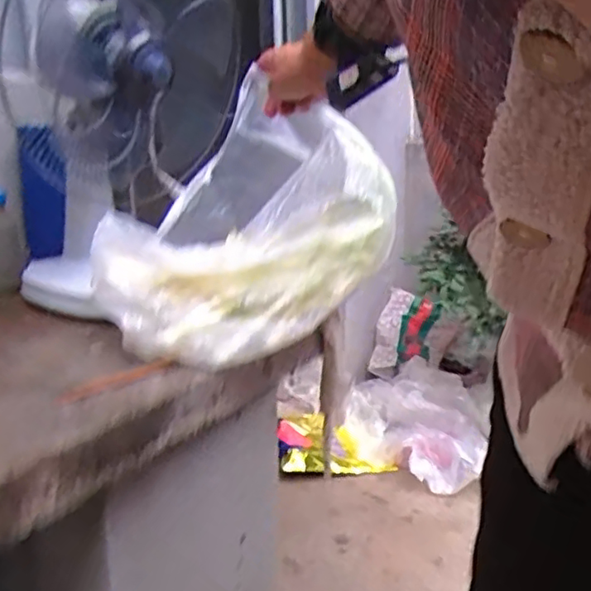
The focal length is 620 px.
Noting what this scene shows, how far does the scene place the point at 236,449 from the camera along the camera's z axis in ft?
2.142

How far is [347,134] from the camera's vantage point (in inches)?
28.27

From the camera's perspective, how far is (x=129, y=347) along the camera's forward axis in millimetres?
641

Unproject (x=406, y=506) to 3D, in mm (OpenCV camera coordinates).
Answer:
(279, 530, 1562)

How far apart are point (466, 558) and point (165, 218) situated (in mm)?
1018

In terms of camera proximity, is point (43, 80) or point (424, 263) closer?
point (43, 80)

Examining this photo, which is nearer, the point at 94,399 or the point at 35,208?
the point at 94,399

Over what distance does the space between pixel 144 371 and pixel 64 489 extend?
0.523 ft

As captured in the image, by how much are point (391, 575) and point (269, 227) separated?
0.915m

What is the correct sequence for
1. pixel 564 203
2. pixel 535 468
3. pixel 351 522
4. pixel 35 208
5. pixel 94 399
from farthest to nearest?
1. pixel 351 522
2. pixel 35 208
3. pixel 94 399
4. pixel 535 468
5. pixel 564 203

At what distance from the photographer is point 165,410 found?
544mm

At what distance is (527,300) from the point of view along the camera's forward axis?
0.875 ft

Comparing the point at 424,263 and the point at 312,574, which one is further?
the point at 424,263

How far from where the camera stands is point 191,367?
0.604 meters

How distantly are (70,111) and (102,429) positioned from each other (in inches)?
19.14

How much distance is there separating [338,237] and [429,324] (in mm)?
1521

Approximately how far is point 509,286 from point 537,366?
0.605 feet

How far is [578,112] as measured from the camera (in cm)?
17.4

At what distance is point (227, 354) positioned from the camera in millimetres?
620

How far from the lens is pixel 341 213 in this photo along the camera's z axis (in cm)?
69.2

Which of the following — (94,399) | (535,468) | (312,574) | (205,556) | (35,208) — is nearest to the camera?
(535,468)

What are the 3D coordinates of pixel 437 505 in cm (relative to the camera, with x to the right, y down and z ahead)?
(35.2, 52.1, 154.8)

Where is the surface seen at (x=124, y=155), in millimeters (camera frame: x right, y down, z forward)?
(-231, -190, 844)
